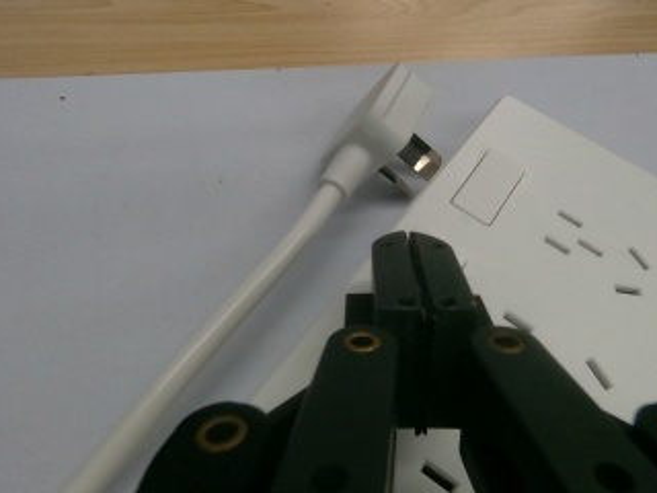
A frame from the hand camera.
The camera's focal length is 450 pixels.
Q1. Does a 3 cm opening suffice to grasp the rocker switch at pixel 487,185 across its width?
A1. Yes.

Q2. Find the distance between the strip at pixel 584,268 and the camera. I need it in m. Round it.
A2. 0.13 m.

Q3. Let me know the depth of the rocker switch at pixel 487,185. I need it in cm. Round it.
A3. 14 cm.

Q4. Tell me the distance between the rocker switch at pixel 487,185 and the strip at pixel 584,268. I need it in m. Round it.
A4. 0.04 m.

